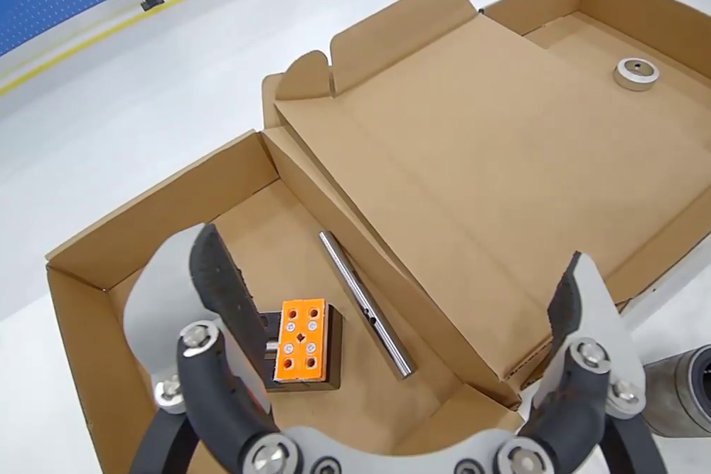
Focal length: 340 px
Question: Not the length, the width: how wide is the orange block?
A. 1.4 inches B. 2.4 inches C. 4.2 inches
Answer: A

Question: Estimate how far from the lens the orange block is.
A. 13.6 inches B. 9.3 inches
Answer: B

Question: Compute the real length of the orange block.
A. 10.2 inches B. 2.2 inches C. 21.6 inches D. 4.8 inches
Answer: B

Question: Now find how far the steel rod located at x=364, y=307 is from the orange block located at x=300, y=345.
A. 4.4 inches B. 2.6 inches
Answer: B

